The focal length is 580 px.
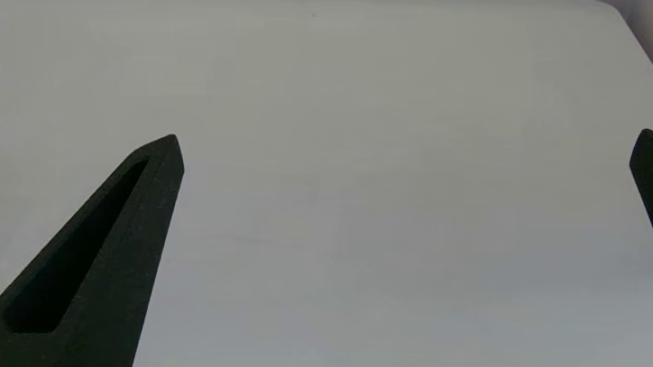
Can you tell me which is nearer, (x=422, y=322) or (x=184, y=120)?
(x=422, y=322)

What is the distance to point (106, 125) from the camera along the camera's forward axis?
0.504m

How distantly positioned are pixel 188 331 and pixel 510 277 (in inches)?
8.11

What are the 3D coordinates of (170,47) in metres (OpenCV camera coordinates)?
(-0.160, -0.140, 0.602)

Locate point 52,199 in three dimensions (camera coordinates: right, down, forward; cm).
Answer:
(-20.2, 1.2, 43.9)

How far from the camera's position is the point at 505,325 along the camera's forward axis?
1.146 feet

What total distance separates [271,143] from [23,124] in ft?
0.708

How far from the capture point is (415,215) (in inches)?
16.49

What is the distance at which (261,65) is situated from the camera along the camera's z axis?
576 millimetres

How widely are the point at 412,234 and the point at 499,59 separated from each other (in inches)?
10.27

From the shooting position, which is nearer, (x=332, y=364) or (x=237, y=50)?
(x=332, y=364)

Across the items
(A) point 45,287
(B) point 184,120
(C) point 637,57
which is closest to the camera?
(A) point 45,287

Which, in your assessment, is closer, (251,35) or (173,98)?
(173,98)

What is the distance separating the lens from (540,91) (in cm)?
53.5

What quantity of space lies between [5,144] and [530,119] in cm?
44.3

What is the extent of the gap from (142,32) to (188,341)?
0.398 metres

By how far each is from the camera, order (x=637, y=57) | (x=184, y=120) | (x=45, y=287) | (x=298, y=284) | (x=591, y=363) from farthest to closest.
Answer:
(x=637, y=57) → (x=184, y=120) → (x=298, y=284) → (x=591, y=363) → (x=45, y=287)

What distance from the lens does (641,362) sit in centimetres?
32.9

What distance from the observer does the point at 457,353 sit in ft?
1.102

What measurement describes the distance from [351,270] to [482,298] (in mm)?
85

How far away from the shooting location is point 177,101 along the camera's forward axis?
530 millimetres

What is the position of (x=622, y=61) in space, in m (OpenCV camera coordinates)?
(0.301, -0.124, 0.575)

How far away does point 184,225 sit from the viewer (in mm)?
416
